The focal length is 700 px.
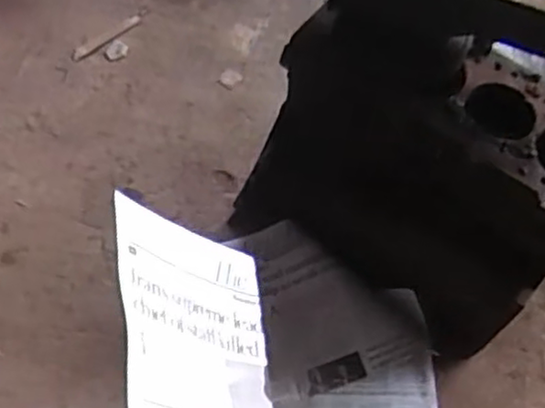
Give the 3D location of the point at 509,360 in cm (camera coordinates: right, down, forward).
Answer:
(37.3, 24.7, 108.5)

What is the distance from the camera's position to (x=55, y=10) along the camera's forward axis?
149.5 cm

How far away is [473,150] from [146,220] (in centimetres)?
44.7

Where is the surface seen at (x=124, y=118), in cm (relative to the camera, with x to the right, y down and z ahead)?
(-27.6, -15.9, 130.4)

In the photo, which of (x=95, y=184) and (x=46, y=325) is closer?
(x=46, y=325)

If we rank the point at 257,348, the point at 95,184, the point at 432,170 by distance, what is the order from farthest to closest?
the point at 95,184 > the point at 432,170 > the point at 257,348

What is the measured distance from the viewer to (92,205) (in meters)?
1.195

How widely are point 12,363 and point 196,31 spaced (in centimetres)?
74.0

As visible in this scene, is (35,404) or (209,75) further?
(209,75)

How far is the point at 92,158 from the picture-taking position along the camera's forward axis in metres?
1.244

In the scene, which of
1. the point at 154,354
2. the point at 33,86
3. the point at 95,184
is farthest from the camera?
the point at 33,86

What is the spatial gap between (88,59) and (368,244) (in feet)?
2.180

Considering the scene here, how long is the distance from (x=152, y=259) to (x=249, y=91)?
817 millimetres

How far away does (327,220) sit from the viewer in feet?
3.575

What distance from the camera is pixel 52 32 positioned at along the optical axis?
136.7cm

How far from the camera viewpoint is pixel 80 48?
4.454 ft

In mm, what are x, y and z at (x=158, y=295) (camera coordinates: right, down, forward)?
(-94, 76, 575)

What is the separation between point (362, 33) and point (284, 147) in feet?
0.629

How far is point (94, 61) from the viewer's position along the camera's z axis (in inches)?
53.35

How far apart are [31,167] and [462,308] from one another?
758mm

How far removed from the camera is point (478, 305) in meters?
1.020

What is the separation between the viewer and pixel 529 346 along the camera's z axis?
1108 millimetres

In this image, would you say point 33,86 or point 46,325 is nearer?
point 46,325
